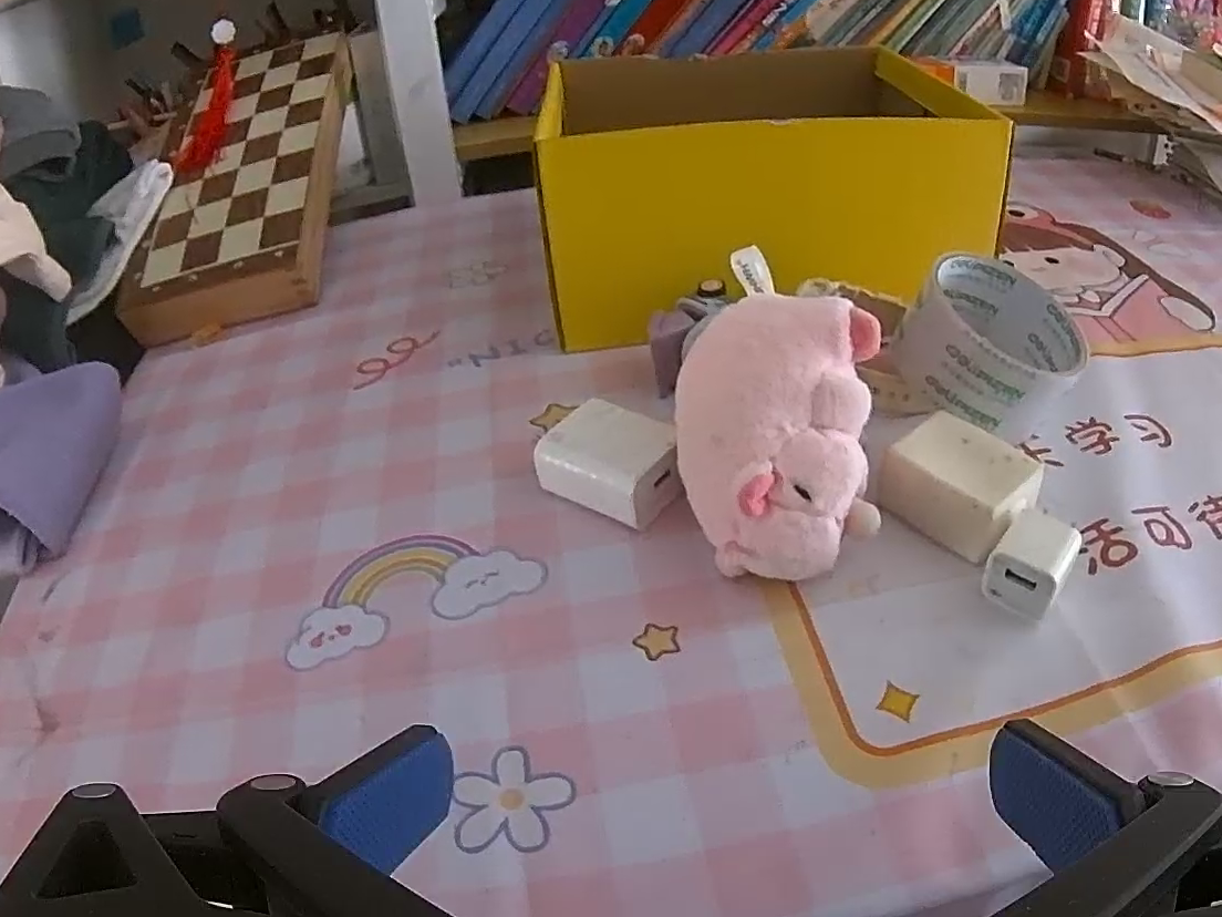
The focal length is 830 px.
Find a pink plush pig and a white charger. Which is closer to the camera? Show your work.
Pink plush pig: pixel (767, 403), depth ≈ 28.0 cm
White charger: pixel (608, 459), depth ≈ 31.5 cm
Comparison: 28.0 < 31.5
Closer: pink plush pig
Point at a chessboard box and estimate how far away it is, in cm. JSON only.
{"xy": [276, 278], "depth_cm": 45.3}
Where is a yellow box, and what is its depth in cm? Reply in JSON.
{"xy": [841, 163], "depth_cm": 36.9}
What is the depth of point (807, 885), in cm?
21.8
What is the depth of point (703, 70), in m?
0.512
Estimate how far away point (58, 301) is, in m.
0.375
